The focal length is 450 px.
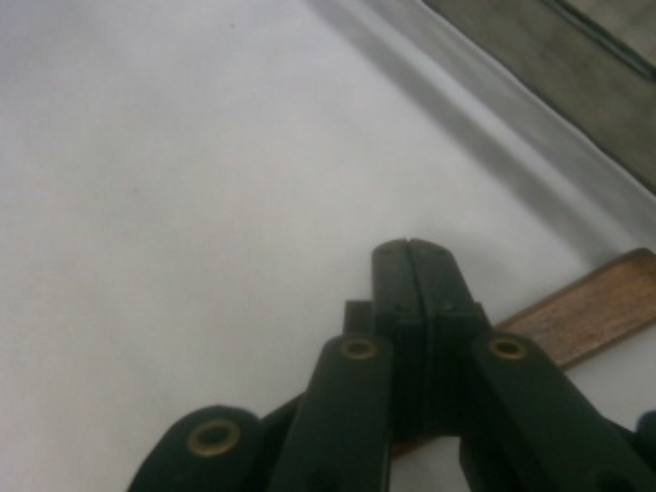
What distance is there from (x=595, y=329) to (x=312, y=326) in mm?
67

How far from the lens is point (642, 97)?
84 mm

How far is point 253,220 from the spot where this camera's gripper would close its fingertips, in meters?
0.04

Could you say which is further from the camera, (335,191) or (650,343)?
(335,191)

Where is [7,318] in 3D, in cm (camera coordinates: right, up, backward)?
(-9.1, -2.1, -13.5)

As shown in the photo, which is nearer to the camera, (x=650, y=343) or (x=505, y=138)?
(x=650, y=343)

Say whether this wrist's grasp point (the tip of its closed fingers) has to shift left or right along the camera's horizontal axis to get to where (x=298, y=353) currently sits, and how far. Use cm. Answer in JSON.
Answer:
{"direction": "left", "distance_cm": 2.6}

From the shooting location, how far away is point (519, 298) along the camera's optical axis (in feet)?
0.34

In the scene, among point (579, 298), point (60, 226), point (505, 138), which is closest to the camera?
point (579, 298)

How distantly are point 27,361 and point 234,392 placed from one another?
61 millimetres

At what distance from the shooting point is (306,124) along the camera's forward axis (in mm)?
130

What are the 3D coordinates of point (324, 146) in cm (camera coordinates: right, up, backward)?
(-0.1, 2.8, -12.7)

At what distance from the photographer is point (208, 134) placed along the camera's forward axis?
0.14 m

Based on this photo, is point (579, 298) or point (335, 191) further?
point (335, 191)

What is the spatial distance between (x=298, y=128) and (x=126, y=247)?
6.0 cm

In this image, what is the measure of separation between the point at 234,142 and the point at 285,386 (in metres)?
0.07

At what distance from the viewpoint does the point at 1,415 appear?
5.01 inches

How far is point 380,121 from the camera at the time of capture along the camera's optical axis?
0.12 metres

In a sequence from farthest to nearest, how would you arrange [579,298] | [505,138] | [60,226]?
[60,226], [505,138], [579,298]

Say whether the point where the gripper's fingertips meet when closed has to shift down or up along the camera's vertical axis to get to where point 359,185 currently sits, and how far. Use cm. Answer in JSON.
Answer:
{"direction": "up", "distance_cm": 2.3}

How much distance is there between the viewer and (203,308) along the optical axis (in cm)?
12.2

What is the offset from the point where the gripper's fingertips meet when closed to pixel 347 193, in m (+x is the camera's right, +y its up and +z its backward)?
(-0.014, 0.021, -0.010)

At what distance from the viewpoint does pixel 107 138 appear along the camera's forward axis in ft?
0.47

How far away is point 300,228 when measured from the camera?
0.12 meters

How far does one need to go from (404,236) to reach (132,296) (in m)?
0.08

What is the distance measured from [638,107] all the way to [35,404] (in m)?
0.16

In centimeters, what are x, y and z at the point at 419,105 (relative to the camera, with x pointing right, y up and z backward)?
(2.6, 4.0, -12.4)
